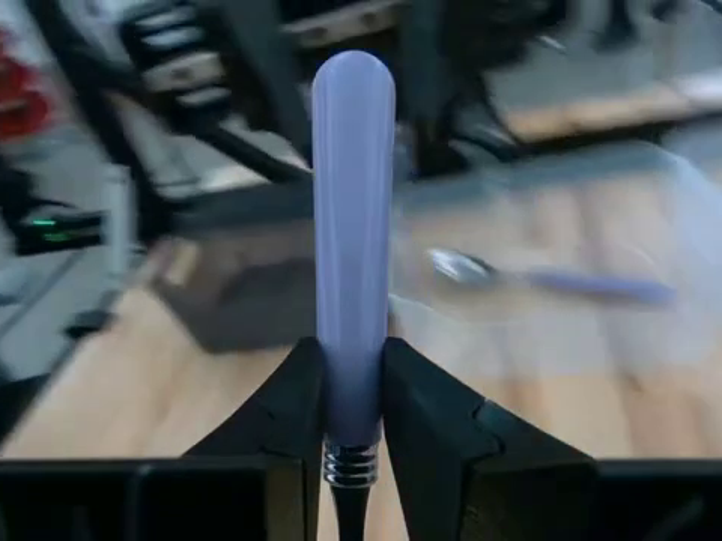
> Say which is nearer to the lens: the spot at pixel [331, 433] or the spot at pixel [668, 217].
spot at pixel [331, 433]
> Determine the distance from the spot at pixel [668, 217] to the spot at pixel [121, 214]. (in m) No need to be exact.
0.54
> which is nearer, the spot at pixel [450, 335] or the spot at pixel [566, 54]
spot at pixel [450, 335]
